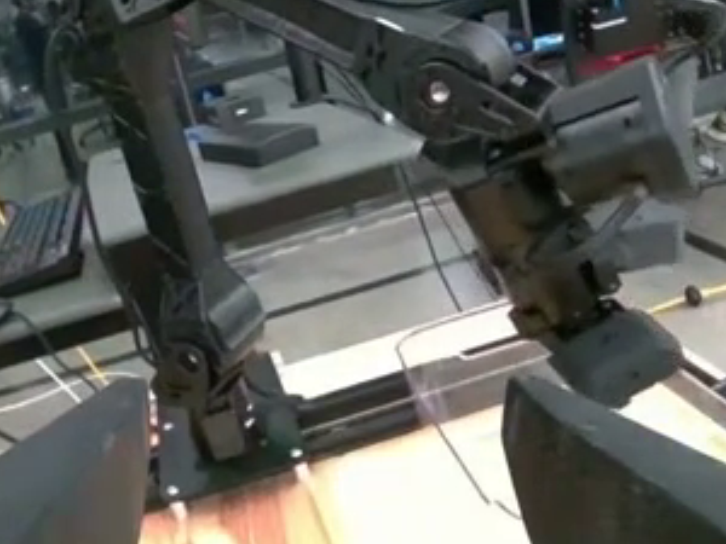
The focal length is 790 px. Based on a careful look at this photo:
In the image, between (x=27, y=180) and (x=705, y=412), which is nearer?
(x=705, y=412)

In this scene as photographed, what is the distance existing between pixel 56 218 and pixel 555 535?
4.174 feet

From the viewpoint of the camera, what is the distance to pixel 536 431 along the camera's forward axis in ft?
0.321

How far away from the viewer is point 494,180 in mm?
495

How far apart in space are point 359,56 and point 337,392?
34.7 cm

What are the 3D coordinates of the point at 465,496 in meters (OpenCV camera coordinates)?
(0.075, 0.169, 0.598)

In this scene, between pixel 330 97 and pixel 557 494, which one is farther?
pixel 330 97

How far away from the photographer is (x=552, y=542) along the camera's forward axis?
94 millimetres

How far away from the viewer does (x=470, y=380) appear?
28.13 inches

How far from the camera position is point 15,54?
3.385 m

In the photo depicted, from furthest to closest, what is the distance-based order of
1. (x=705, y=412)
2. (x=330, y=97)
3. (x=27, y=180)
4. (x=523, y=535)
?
(x=27, y=180) > (x=330, y=97) > (x=705, y=412) > (x=523, y=535)

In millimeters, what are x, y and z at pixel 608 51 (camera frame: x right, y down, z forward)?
(682, -621, 2304)

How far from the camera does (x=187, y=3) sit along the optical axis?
505mm

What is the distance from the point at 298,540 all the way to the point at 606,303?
0.278m

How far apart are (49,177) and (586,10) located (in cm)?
247.7

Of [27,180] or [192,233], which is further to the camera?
[27,180]

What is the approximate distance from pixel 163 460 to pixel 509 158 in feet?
1.296

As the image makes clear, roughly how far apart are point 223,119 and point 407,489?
842 mm

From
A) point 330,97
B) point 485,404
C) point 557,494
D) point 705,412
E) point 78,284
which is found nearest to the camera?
point 557,494

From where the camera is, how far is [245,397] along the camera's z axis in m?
0.670

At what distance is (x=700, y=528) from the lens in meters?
0.069

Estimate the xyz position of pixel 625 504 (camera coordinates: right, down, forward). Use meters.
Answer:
(0.025, 0.023, 0.080)

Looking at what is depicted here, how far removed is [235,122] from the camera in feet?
4.149
